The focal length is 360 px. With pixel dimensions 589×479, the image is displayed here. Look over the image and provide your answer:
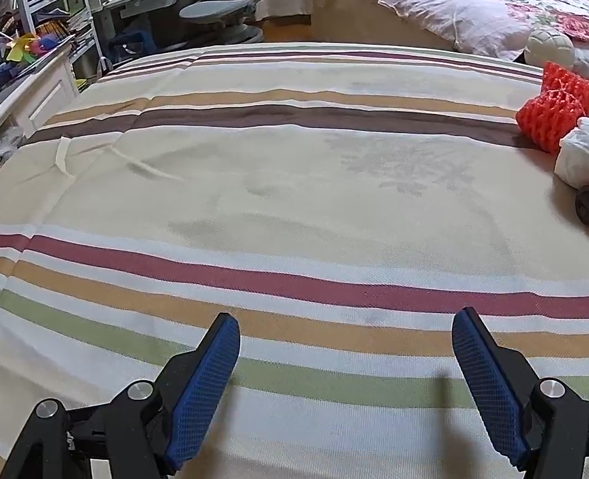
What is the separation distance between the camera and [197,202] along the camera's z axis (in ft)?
0.644

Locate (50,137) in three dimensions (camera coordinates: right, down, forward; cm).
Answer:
(-25.4, -9.9, 29.2)

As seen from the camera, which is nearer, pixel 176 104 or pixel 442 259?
pixel 442 259

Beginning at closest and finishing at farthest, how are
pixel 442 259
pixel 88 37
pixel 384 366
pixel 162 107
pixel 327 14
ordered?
pixel 384 366
pixel 442 259
pixel 162 107
pixel 88 37
pixel 327 14

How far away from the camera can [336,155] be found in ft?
0.695

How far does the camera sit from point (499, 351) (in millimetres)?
82

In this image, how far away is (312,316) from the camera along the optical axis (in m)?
0.142

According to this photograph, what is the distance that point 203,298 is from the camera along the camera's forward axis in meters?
0.153

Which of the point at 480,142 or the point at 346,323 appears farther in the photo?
the point at 480,142

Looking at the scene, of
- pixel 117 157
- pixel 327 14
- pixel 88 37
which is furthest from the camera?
pixel 327 14

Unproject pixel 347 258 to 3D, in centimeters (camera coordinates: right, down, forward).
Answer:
(2.4, 0.9, 16.0)

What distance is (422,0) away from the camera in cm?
67.1

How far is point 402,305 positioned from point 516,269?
0.060 metres

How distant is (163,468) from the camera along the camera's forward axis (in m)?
0.060

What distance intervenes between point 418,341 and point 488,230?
0.073m

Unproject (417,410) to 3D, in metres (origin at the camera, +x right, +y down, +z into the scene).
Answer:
(0.042, 0.061, 0.111)

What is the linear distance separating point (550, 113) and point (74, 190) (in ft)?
1.077

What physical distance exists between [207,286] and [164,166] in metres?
0.107

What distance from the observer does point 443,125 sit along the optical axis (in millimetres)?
227

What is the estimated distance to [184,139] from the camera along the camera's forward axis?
0.801 ft

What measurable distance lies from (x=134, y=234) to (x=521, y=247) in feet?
0.666

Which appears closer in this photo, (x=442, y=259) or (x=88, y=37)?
(x=442, y=259)

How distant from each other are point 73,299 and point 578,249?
26.4 cm
